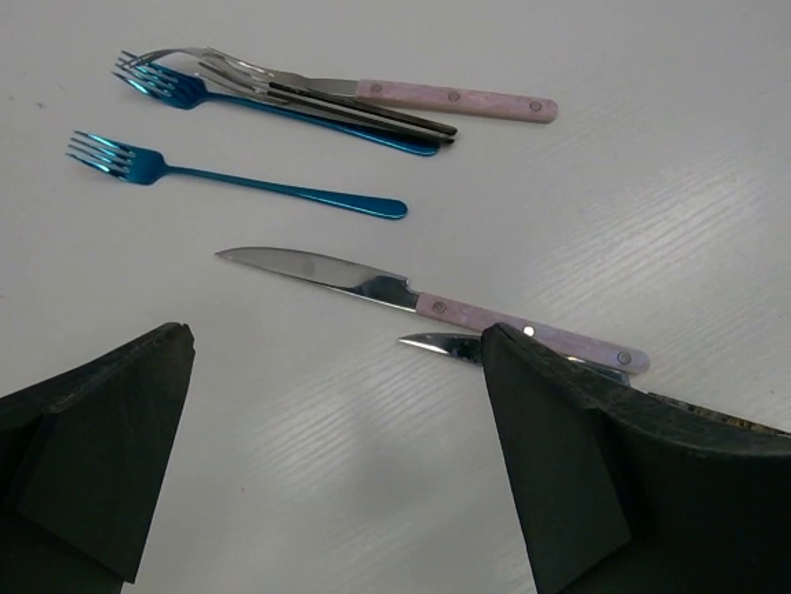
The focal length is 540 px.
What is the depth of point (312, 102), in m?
0.321
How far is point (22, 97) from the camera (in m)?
0.375
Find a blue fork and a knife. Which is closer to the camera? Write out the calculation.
Blue fork: at (177, 90), depth ≈ 34.8 cm
Knife: at (357, 280), depth ≈ 29.7 cm
Depths: 29.7 < 34.8
Closer to the camera: knife
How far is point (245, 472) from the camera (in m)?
0.281
